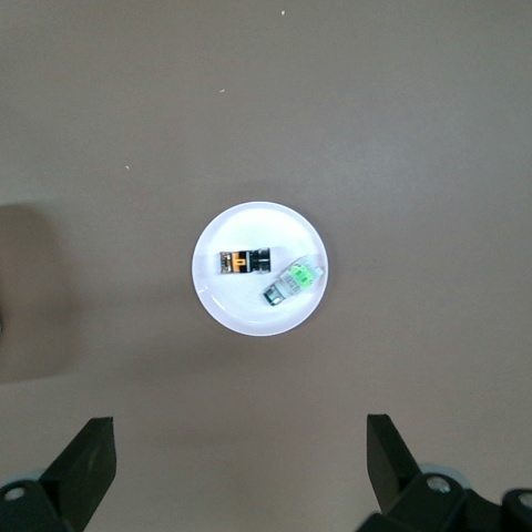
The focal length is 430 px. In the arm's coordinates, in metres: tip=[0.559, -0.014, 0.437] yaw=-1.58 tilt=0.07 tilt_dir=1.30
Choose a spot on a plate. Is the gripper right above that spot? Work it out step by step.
Plate: pixel (257, 224)
Spot straight below the gripper: (280, 281)
Gap right in the image ≈ -0.031 m
Gap up in the image ≈ 0.078 m
Image right, in the arm's axes = (cos(yaw), sin(yaw)) = (cos(-1.58), sin(-1.58)) = (-0.009, -1.000)
Image up, in the arm's axes = (-sin(yaw), cos(yaw)) = (1.000, -0.009)
Move = gap right * image right + gap up * image up = -0.031 * (-0.009, -1.000) + 0.078 * (1.000, -0.009) = (0.078, 0.030) m
Goal = tip + move = (0.559, -0.014) + (0.078, 0.030) = (0.637, 0.016) m
Distance to move = sqrt(0.078^2 + 0.030^2) = 0.084 m
Lined up (within 0.02 m)? 0.084 >= 0.02, so no
